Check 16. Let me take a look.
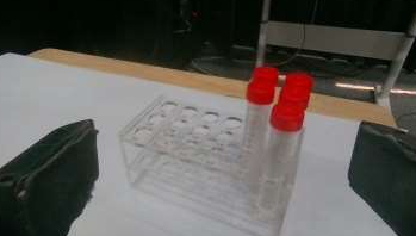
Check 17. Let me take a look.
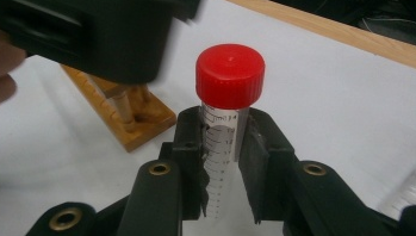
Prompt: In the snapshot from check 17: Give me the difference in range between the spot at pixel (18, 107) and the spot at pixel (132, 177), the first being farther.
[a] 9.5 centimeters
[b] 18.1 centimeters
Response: a

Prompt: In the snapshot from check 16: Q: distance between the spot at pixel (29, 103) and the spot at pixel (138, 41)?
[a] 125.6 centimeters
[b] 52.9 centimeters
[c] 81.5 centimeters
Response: a

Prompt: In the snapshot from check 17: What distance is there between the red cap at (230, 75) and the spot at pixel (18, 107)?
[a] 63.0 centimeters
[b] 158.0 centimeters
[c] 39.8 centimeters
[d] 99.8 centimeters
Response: c

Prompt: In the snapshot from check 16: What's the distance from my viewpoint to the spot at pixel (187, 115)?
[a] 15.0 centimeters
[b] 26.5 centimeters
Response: b

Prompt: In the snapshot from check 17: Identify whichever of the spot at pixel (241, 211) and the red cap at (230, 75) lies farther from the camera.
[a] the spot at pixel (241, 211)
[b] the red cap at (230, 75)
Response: a

